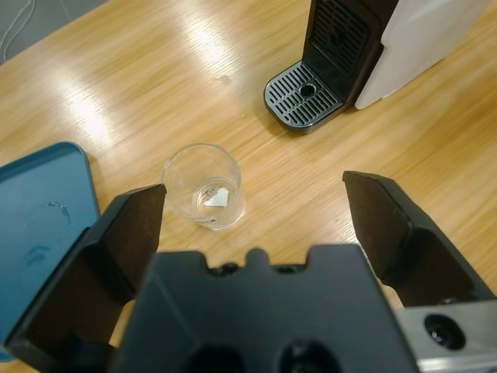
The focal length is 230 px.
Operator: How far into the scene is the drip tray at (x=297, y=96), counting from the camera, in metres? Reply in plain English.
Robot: The z-distance from the camera to the drip tray at (x=297, y=96) is 0.284 metres.
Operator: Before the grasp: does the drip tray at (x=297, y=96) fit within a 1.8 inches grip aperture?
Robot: no
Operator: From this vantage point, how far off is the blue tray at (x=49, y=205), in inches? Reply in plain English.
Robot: From the lens, the blue tray at (x=49, y=205) is about 11.4 inches away.
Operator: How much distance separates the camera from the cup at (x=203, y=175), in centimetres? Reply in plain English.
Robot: The estimated depth of the cup at (x=203, y=175) from the camera is 28.8 centimetres.
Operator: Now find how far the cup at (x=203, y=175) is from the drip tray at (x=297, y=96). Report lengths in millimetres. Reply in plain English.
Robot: The actual distance between the drip tray at (x=297, y=96) and the cup at (x=203, y=175) is close to 152 millimetres.
